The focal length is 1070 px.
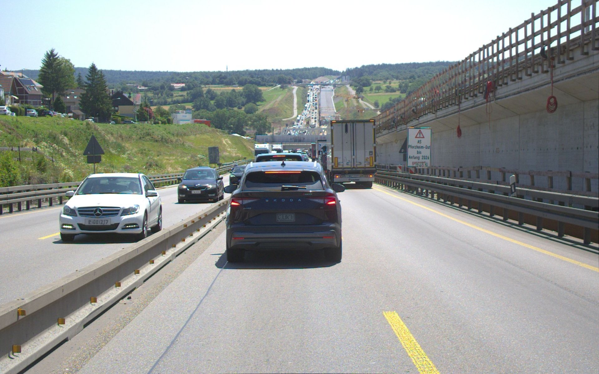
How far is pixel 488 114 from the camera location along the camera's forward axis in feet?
167

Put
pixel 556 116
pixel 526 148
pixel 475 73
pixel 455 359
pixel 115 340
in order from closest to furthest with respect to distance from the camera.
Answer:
pixel 455 359
pixel 115 340
pixel 556 116
pixel 526 148
pixel 475 73

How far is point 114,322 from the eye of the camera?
34.4 ft

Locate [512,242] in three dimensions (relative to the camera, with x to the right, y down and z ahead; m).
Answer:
(4.13, 1.14, 20.57)

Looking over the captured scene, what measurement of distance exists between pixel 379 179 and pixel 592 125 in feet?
102

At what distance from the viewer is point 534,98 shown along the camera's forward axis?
128ft

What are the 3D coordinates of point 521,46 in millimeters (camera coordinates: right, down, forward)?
(8140, -4932, 38927)

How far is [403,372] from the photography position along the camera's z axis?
25.6 ft

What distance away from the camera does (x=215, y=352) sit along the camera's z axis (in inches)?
343

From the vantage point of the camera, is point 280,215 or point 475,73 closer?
point 280,215

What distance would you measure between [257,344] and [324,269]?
6698 mm

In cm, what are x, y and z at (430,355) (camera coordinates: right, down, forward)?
(107, 138, 861)

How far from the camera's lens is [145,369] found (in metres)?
8.02

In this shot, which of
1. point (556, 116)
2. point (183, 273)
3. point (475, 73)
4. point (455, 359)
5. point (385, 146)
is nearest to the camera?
point (455, 359)

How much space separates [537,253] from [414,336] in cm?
925

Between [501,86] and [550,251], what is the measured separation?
24793 mm

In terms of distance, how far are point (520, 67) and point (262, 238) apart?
2521 centimetres

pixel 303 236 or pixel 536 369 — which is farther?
pixel 303 236

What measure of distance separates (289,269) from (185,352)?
22.9 feet

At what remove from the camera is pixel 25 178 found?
43615 millimetres

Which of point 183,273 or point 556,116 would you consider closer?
point 183,273

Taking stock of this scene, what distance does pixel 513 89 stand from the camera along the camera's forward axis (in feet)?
136

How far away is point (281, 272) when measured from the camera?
15.2m
